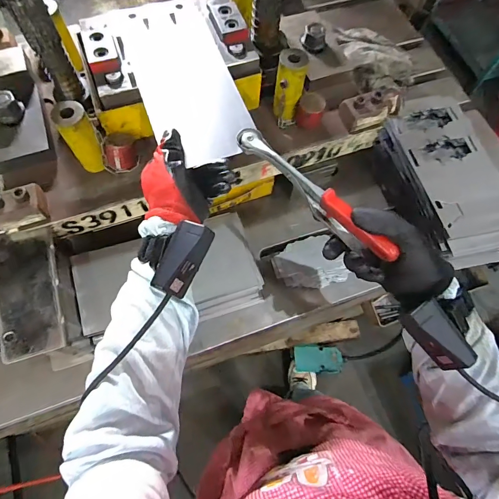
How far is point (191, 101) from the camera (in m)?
0.453
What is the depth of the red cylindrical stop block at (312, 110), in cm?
52.1
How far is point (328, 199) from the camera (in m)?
0.360
